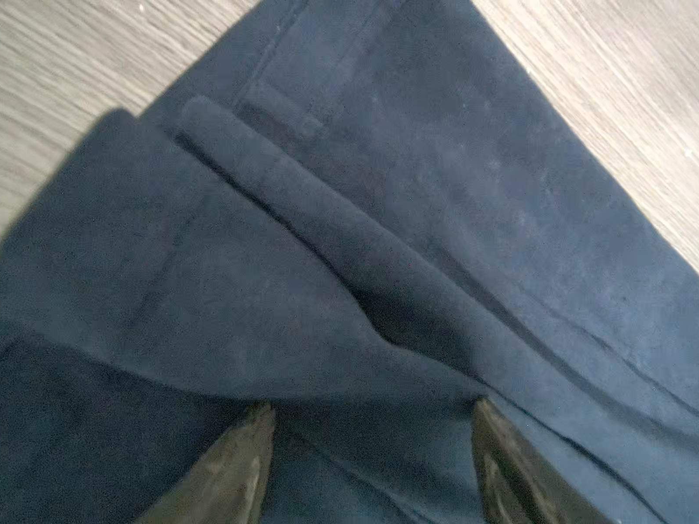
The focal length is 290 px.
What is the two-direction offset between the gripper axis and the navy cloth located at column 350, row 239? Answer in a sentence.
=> It's 3 mm to the left and 48 mm up in the gripper's frame.
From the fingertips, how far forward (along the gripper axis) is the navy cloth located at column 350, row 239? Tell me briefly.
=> Close to 29 mm.
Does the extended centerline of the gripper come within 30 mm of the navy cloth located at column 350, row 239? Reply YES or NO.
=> NO
